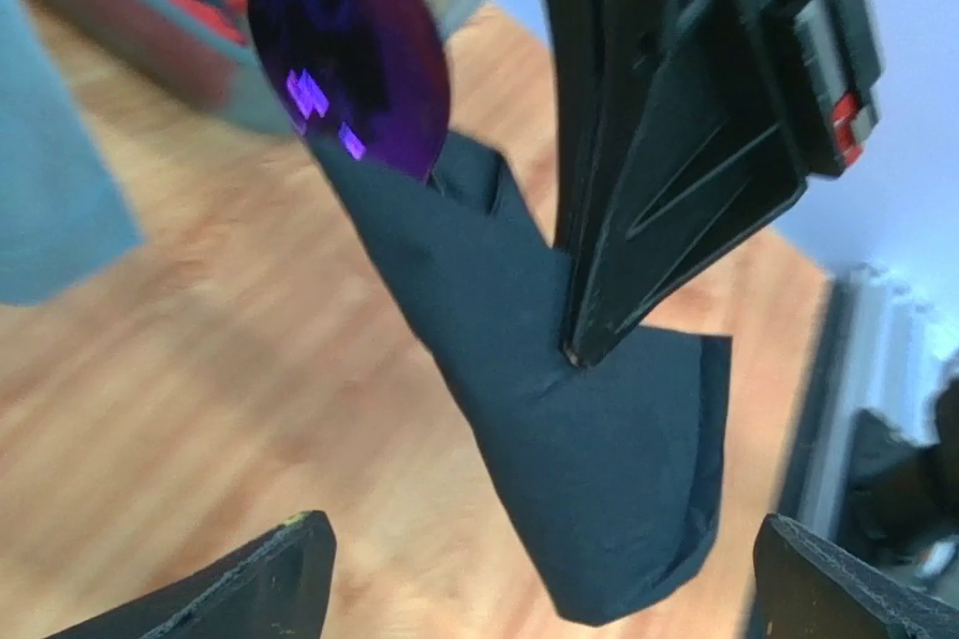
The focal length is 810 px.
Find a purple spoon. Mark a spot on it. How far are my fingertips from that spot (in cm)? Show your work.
Where the fingertips would meet: at (542, 541), depth: about 14.9 cm
Purple spoon: at (351, 51), depth: about 17.6 cm
Ahead = object depth - fingertip depth = 17.6 - 14.9 = 2.7 cm
Right of the fingertips: about -4.2 cm
Down from the fingertips: about -10.4 cm
Distance = sqrt(ahead^2 + right^2 + down^2) = sqrt(2.7^2 + (-4.2)^2 + (-10.4)^2) = 11.5 cm
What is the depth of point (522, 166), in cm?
58.4
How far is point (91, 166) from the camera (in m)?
0.225
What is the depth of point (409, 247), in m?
0.195
